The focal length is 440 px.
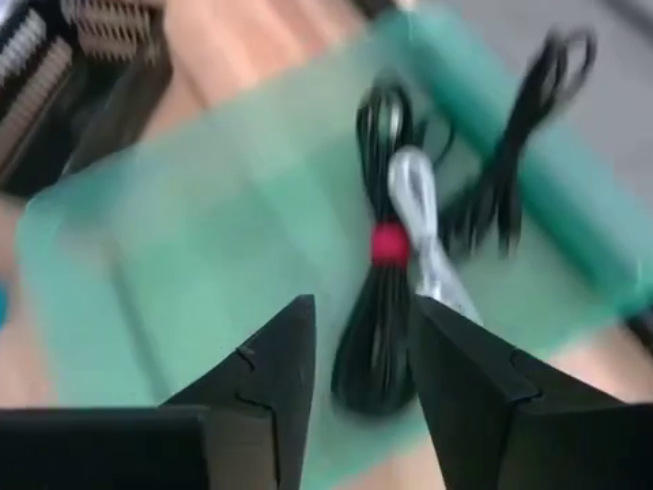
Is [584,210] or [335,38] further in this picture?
[335,38]

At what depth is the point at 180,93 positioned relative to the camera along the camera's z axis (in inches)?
12.69

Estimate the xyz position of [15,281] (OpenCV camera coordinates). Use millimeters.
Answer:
(-200, 23, 283)

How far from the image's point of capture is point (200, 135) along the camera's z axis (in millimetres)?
237

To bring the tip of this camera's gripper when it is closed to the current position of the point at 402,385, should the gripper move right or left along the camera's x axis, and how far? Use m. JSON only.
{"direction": "right", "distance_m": 0.027}

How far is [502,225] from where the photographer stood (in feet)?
0.746

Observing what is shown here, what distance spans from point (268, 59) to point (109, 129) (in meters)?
0.127

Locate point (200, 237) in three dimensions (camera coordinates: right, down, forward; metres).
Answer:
(-0.079, -0.005, 0.277)

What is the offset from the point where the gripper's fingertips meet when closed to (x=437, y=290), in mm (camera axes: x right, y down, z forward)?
(45, 5, 114)

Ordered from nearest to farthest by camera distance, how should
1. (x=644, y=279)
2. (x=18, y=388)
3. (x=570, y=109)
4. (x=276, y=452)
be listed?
1. (x=276, y=452)
2. (x=644, y=279)
3. (x=18, y=388)
4. (x=570, y=109)

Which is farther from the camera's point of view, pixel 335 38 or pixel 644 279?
pixel 335 38

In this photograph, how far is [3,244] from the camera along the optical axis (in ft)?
0.965

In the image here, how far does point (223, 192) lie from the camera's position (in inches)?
11.10

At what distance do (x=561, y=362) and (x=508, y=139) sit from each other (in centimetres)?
11.6

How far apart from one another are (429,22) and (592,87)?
1267 mm

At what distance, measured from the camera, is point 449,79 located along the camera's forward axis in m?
0.261

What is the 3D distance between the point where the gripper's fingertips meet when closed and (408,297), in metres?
0.130

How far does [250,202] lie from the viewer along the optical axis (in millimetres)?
282

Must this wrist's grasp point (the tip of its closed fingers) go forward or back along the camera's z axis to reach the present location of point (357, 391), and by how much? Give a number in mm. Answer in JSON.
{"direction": "forward", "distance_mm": 116}

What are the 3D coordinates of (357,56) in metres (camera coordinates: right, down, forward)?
(0.017, -0.106, 0.246)

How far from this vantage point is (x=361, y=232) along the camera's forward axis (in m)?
0.268

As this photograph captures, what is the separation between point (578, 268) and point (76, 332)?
10.65 inches

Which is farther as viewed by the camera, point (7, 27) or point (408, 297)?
point (7, 27)

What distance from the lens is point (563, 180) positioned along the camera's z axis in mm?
208

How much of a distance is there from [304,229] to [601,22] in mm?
1499

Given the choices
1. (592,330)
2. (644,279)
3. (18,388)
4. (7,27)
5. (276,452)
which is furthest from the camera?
(7,27)

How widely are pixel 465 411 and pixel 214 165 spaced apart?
222mm
